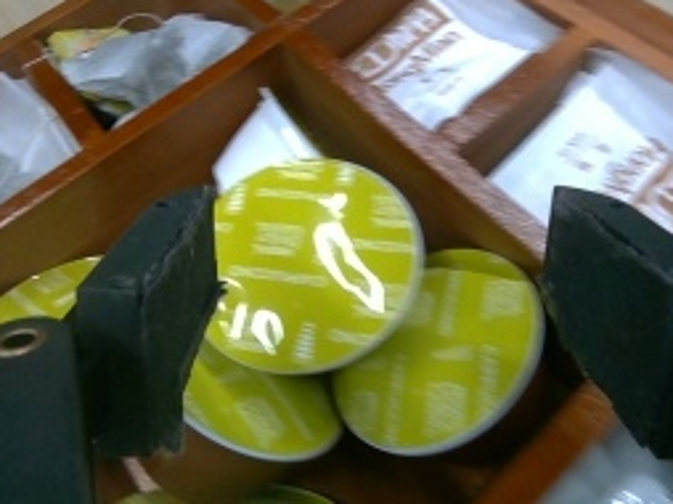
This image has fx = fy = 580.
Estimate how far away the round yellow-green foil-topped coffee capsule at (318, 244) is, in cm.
13.7
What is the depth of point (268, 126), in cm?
15.7
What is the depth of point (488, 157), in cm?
15.2
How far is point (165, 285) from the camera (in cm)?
7.4
